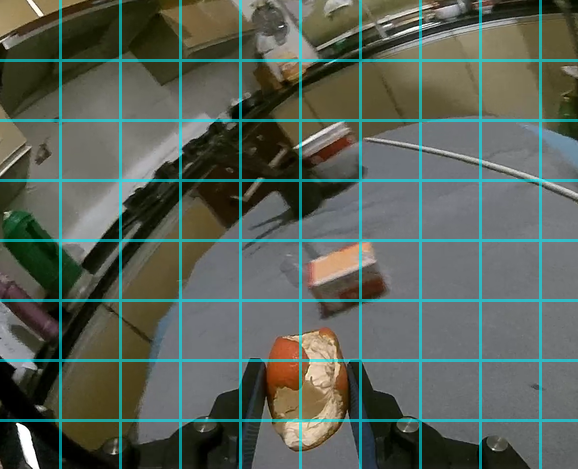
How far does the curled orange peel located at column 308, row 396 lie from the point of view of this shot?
0.096 m
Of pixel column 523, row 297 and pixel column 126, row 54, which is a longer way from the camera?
Pixel column 126, row 54
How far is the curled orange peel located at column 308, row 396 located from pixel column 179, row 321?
0.533 m
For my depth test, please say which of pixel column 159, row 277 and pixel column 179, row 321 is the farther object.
Pixel column 159, row 277
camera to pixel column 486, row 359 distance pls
0.201 m
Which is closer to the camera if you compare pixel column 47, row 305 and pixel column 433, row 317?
Pixel column 433, row 317
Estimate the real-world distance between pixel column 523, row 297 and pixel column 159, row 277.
0.760 m
